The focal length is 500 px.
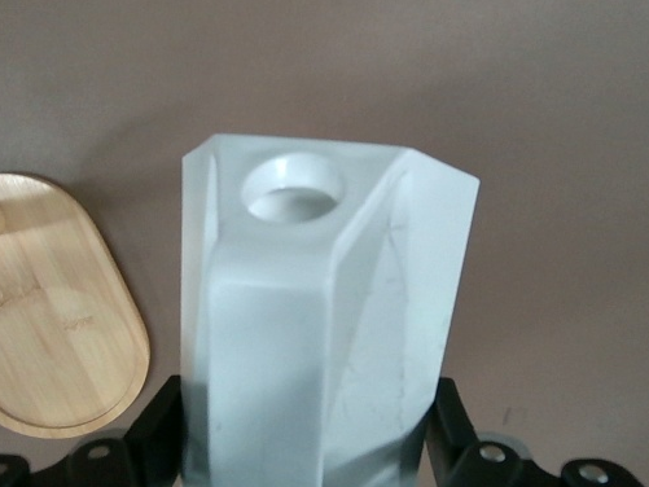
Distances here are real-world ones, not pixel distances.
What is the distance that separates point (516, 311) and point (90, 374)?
15.26 inches

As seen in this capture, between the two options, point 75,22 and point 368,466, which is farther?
point 75,22

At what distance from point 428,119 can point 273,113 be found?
0.13m

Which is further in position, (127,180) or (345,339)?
(127,180)

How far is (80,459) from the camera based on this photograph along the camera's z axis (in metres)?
0.11

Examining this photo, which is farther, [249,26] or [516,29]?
[516,29]

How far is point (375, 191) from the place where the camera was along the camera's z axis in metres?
0.13

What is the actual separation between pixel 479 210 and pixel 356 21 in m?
0.20

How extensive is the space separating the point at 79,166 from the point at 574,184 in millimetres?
436

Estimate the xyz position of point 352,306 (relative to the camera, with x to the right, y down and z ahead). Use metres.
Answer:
(0.008, 0.016, 0.133)

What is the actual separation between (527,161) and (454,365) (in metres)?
0.21

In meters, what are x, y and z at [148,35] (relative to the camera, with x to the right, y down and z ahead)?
(-0.132, -0.156, 0.374)

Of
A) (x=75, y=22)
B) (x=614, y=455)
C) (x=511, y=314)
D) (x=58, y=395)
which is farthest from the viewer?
(x=614, y=455)

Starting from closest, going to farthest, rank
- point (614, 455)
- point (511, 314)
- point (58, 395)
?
point (58, 395) < point (511, 314) < point (614, 455)

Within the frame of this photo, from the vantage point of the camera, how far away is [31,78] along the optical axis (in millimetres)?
366

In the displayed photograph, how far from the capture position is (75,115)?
0.38 m

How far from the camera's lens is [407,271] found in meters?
0.15

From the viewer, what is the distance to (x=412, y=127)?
1.409 feet

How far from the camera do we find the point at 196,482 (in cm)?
15.6

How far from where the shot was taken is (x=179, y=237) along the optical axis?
41.2 cm

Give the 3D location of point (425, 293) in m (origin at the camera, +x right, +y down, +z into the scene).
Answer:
(0.031, 0.015, 0.155)

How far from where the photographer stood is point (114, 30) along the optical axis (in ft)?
1.21

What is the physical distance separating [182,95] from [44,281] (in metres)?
0.18
